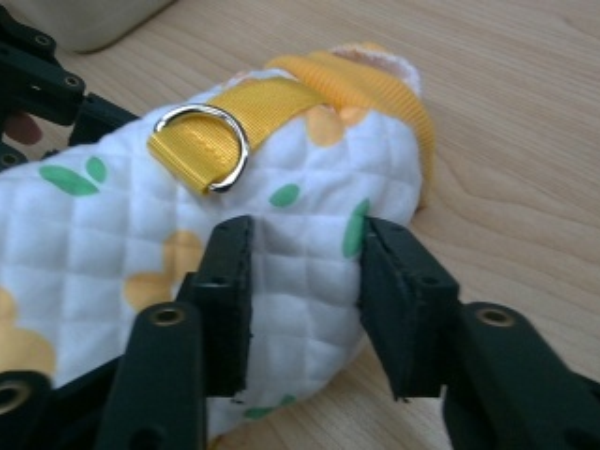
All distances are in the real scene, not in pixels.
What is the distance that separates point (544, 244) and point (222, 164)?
11.2 cm

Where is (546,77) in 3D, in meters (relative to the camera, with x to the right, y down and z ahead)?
(0.106, -0.064, 0.183)

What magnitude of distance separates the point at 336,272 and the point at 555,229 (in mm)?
95

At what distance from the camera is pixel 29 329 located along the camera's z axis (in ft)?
0.249

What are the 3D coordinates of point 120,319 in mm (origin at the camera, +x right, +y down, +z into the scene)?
(-38, 20, 84)

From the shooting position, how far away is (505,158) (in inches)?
6.48

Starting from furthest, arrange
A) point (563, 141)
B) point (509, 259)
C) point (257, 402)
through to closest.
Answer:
point (563, 141) > point (509, 259) > point (257, 402)

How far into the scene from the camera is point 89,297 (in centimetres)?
8.2

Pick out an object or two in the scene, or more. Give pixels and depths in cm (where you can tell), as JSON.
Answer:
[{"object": "cloth", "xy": [62, 244], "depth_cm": 9.6}, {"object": "metal D-ring", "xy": [203, 141]}]

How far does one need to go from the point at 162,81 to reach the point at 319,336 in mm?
191

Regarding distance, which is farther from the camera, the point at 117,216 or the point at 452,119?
the point at 452,119

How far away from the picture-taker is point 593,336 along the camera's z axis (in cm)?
12.6

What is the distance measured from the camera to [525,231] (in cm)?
14.7

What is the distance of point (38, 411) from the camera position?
5.0cm

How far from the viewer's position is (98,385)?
62 millimetres

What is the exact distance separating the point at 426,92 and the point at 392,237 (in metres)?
0.125

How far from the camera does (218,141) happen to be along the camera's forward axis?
114 mm

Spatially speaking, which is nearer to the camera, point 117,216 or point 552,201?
point 117,216
